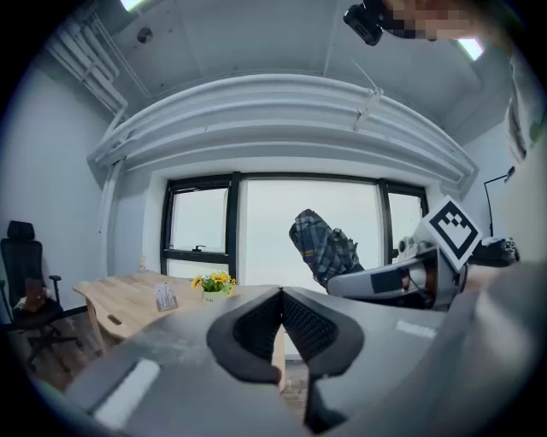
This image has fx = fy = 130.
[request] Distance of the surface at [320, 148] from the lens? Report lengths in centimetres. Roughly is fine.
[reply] 102
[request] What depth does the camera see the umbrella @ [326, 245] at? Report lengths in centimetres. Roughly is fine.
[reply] 16
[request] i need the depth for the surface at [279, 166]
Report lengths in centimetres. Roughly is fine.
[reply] 117
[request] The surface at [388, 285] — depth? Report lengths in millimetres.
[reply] 91
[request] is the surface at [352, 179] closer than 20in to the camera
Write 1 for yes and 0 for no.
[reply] 0
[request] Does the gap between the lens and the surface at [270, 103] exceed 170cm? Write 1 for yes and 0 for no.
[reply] 0
